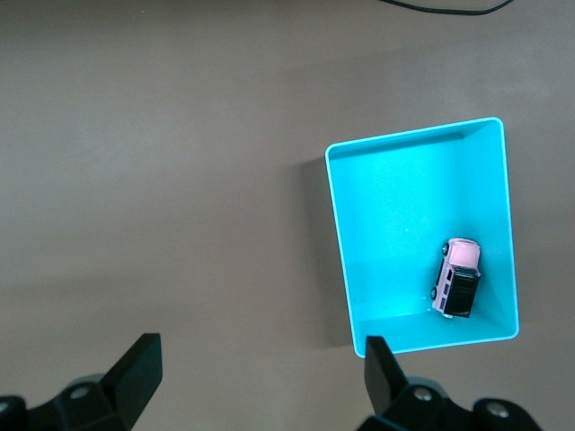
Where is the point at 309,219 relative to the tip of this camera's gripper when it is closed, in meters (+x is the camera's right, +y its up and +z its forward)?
(0.041, 0.056, 0.378)

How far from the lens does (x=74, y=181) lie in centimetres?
53.9

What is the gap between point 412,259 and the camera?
0.555 metres

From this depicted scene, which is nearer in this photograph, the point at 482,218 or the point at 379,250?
the point at 482,218

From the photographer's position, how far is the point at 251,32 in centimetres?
49.7

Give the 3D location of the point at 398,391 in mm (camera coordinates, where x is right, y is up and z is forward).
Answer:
(35, -56, 111)

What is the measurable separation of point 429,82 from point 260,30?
25.7 centimetres

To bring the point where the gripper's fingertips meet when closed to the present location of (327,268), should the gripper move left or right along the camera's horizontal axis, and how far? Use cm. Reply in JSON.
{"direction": "right", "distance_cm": 7.0}

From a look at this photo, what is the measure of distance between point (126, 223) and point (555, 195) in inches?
25.91

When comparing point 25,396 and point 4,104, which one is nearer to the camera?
point 4,104

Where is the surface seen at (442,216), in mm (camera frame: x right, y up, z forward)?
(236, 0, 537)

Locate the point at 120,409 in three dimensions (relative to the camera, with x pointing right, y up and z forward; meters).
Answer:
(-0.056, -0.063, 0.113)

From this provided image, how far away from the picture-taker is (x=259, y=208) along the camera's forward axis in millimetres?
540

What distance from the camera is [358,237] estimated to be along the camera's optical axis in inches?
21.66

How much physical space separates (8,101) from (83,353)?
1.364ft

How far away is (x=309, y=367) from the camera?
57.7 centimetres

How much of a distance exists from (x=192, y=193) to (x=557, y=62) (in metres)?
0.559

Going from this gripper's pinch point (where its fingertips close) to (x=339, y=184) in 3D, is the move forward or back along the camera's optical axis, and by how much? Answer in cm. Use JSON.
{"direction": "forward", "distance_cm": 37.1}

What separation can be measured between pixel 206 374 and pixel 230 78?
47.9 cm

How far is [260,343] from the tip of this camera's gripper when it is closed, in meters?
0.438

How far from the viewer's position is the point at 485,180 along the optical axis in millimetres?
472

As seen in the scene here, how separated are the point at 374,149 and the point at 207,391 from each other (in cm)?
48.4

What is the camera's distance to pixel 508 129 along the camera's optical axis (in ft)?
1.657

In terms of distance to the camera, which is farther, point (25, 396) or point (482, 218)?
point (25, 396)

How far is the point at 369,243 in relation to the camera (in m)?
0.553
